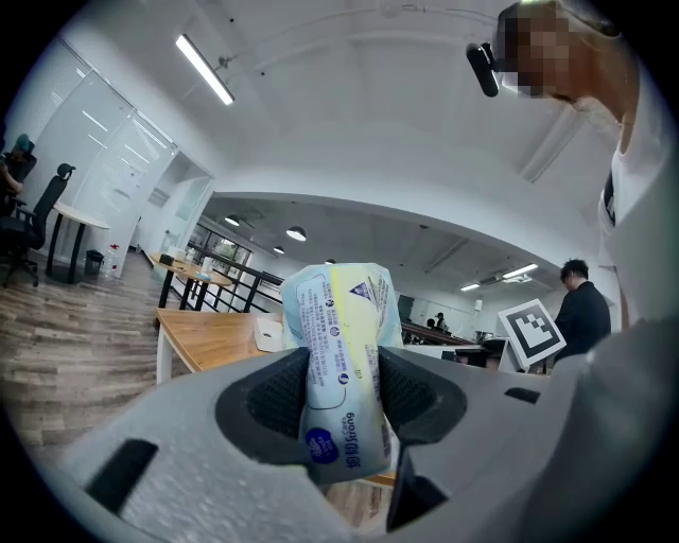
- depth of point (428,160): 172 centimetres
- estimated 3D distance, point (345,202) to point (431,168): 122 centimetres
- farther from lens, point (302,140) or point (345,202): point (302,140)
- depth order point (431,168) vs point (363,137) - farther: point (363,137)
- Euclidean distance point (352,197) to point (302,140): 171 centimetres
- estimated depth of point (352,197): 180 centimetres
